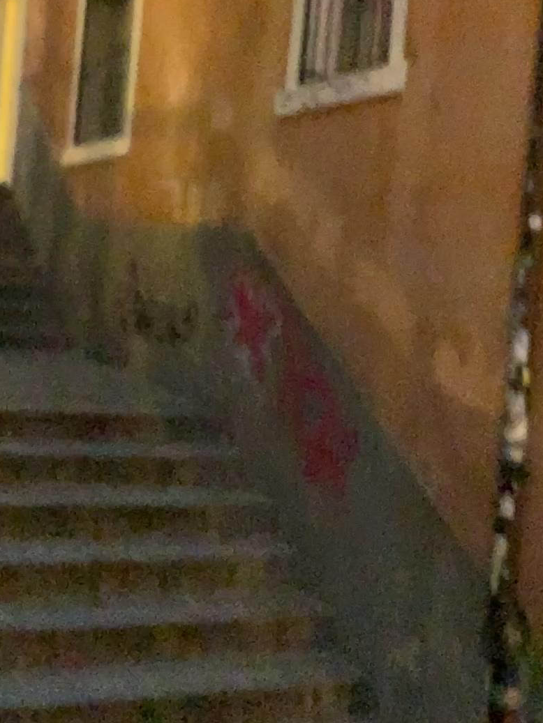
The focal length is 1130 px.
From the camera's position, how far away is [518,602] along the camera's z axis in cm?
394

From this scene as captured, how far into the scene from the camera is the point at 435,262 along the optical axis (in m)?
4.47

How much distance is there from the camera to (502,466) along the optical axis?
161 inches

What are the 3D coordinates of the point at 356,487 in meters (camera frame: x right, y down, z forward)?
(0.36, 0.53, 4.85)

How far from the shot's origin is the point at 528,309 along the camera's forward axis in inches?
156

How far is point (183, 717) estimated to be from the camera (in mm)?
4279

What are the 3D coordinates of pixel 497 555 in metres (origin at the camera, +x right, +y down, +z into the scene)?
(0.80, 0.68, 4.13)

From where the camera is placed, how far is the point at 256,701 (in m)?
4.44

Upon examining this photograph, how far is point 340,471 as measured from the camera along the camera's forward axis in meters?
4.97

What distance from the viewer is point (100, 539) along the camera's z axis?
4840 millimetres

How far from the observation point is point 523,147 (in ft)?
13.2

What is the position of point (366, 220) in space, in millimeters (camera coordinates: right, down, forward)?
(413, -612, 4901)
